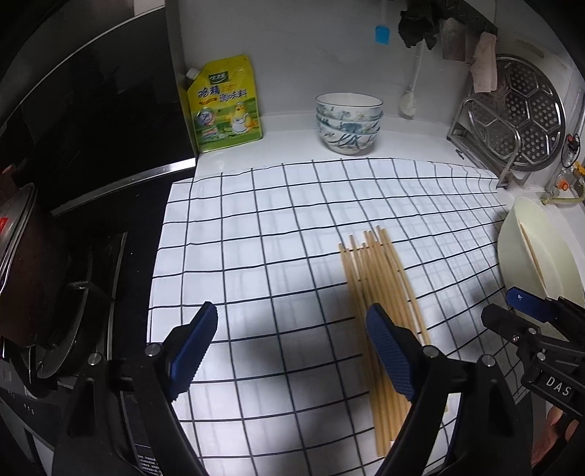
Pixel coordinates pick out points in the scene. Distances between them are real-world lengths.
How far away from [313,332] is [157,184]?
345 mm

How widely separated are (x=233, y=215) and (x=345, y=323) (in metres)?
0.188

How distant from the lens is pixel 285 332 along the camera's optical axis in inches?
7.93

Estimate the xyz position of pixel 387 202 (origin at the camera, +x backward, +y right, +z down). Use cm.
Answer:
(-30.5, 14.0, -6.3)

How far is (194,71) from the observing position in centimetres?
27.4

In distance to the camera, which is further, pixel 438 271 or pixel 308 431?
pixel 438 271

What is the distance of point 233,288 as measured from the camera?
225 millimetres

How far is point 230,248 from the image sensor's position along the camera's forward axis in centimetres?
25.2

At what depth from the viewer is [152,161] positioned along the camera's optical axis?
1.074 feet

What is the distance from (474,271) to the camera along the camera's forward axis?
0.241 m

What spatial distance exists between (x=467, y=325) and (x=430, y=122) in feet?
1.720

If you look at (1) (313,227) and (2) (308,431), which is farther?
(1) (313,227)

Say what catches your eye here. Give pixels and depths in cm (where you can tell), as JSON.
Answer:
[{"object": "pot", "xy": [22, 264]}, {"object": "steel steamer rack", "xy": [519, 117]}, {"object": "yellow pouch", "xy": [225, 104], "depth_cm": 33.6}, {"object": "cream basin", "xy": [512, 234]}, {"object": "checked cloth", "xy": [274, 220], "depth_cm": 27.8}]

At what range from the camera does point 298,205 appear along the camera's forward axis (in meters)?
0.293

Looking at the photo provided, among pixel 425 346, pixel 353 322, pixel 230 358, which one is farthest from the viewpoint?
pixel 353 322

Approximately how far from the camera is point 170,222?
0.263 meters

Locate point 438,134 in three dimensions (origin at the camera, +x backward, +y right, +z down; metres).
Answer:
(-0.477, 0.417, -0.316)

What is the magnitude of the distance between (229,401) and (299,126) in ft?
1.549
